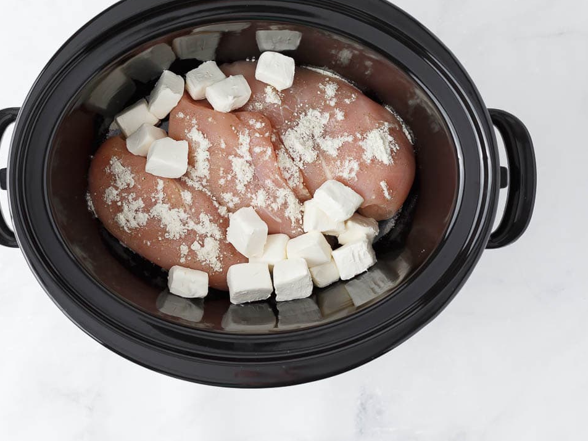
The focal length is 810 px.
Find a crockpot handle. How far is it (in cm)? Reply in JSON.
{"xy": [516, 178], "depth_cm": 59.1}
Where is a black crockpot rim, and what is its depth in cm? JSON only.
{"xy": [174, 334], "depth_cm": 55.8}
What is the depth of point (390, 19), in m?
0.574
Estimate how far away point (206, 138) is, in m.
0.626
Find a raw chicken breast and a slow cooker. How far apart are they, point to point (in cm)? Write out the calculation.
Raw chicken breast: at (335, 137), depth ≈ 63.3 cm
Slow cooker: at (232, 34), depth ≈ 61.0 cm
Gap across the image ≈ 11.0 cm
Depth gap = 63.3 - 61.0 = 2.3 cm
Straight-line distance = sqrt(gap across the image^2 + depth gap^2) = sqrt(11.0^2 + 2.3^2) = 11.2 cm
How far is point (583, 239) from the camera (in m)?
0.721
